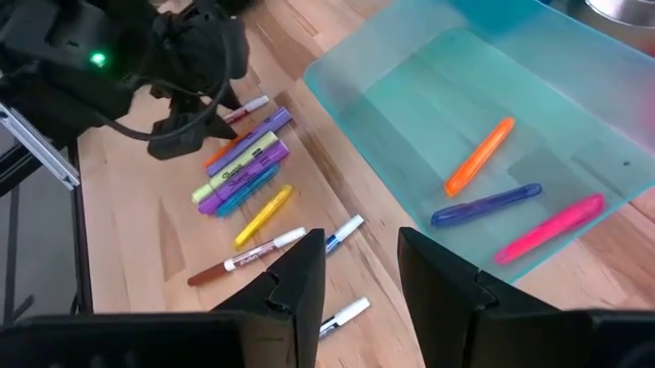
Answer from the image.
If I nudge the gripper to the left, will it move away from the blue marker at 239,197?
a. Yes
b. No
b.

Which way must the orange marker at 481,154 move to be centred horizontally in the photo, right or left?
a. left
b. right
a.

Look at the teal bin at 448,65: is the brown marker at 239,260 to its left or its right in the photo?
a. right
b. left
b.

